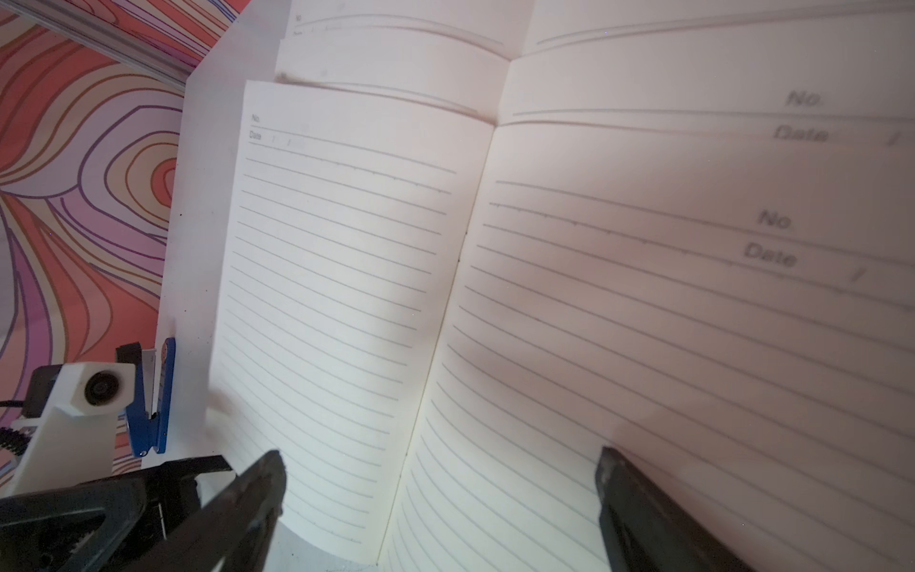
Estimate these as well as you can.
(1) How far does the hand have to reach forward to get level with the notebook located at column 570, row 235?
A) 1.0 inches B) 1.8 inches
Solution: B
(2) To aim straight at the lined page located at column 357, row 171, how far up or down in the end effector's frame should the gripper travel?
A) 2.6 inches up B) 2.6 inches down
Solution: A
(3) In the left-right direction, how far is the lined page located at column 357, row 171 from the fingers?
A) 1.6 inches right B) 1.6 inches left
Solution: B
(4) Can you see if the notebook located at column 570, row 235 is left of the fingertips?
A) No B) Yes
Solution: A
(5) How far must the end effector move forward until its tips are level with the lined page located at column 357, row 171?
A) 2.5 inches B) 3.5 inches
Solution: B
